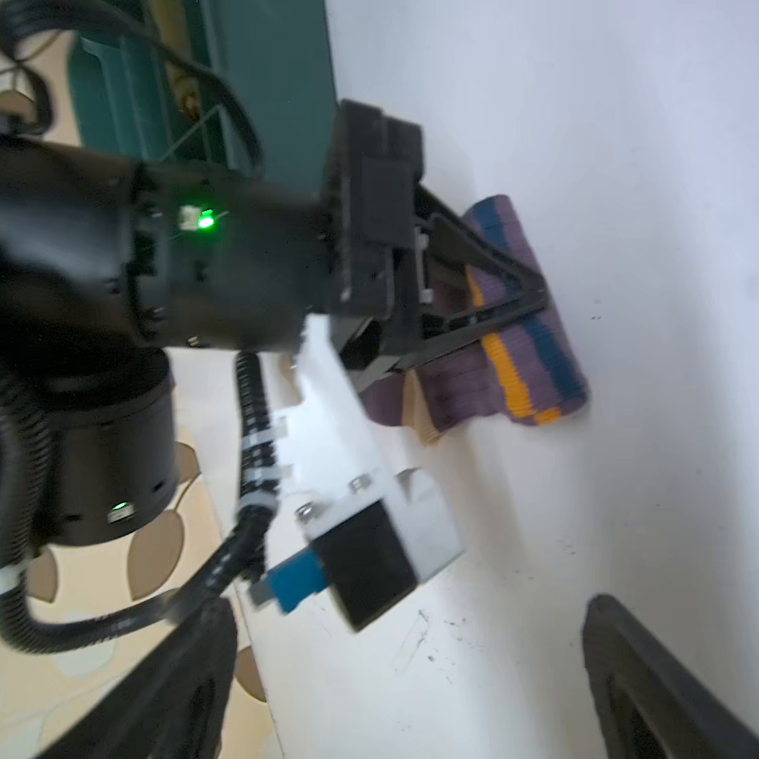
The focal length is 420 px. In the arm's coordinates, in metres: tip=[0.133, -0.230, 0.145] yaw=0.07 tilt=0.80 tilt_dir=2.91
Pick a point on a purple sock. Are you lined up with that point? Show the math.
Purple sock: at (522, 375)
Spot straight below the gripper: (625, 439)
Gap right in the image ~ -0.033 m
Gap up in the image ~ 0.028 m
Image right, in the arm's axes = (cos(yaw), sin(yaw)) = (cos(0.07), sin(0.07)) = (0.998, 0.070)
Image up, in the arm's axes = (-sin(yaw), cos(yaw)) = (-0.070, 0.998)
Move = gap right * image right + gap up * image up = -0.033 * (0.998, 0.070) + 0.028 * (-0.070, 0.998) = (-0.035, 0.026) m
Goal = tip + move = (0.133, -0.230) + (-0.035, 0.026) = (0.098, -0.204) m
Length of the move = sqrt((-0.035)**2 + 0.026**2) = 0.044 m
Lined up (within 0.02 m)? 0.044 >= 0.02, so no
